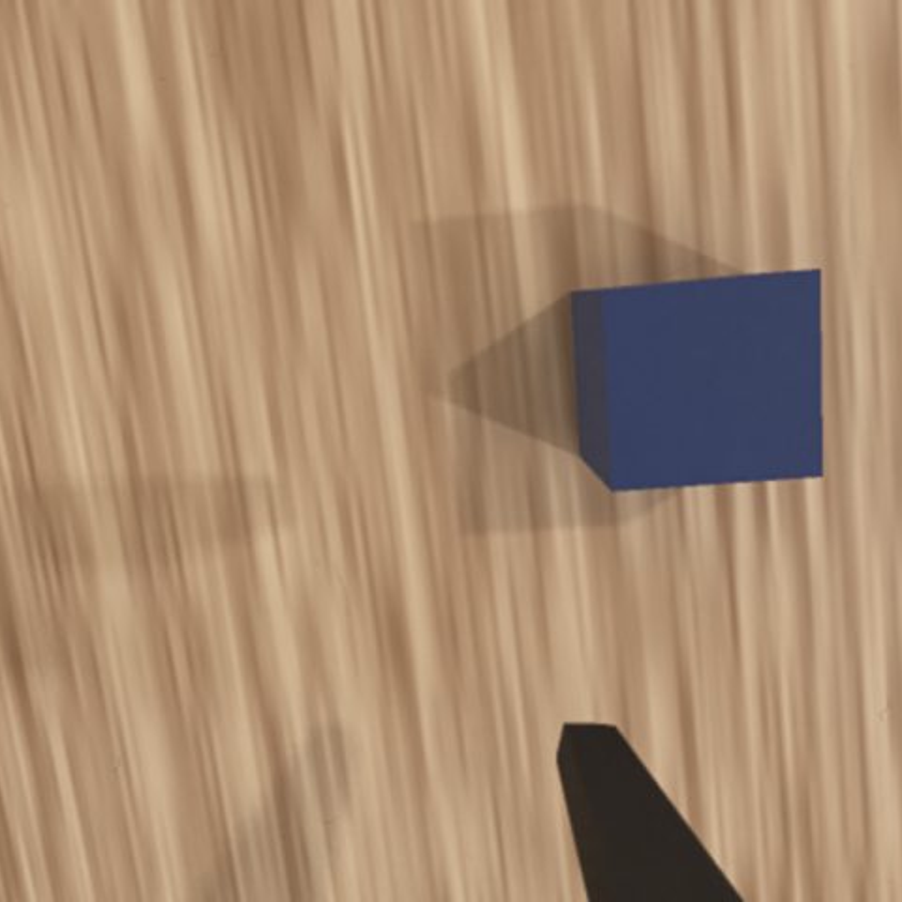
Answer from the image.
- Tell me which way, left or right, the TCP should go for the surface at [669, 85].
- Easy: right.
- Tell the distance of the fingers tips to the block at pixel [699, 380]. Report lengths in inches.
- 3.4 inches, roughly.
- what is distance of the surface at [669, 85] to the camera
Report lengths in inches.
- Its depth is about 6.4 inches.
